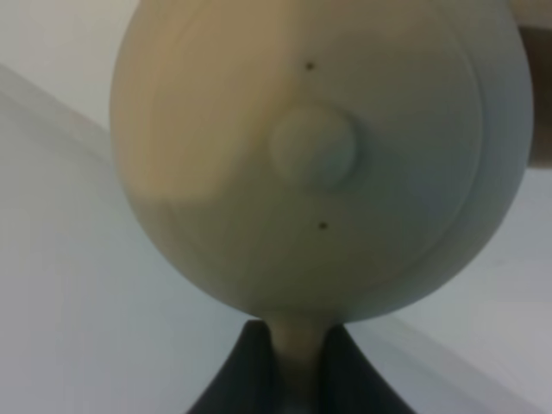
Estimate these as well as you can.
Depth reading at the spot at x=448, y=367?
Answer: about 40.3 cm
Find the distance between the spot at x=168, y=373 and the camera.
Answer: about 36.5 cm
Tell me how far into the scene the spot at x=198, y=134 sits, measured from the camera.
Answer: about 10.4 cm
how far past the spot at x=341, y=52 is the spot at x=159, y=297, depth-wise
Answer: about 28.0 cm
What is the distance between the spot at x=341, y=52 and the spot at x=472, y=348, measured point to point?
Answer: about 32.5 cm
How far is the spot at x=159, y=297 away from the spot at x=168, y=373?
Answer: about 5.3 cm
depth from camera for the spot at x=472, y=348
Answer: about 37.0 cm
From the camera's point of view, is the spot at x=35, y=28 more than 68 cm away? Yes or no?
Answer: no
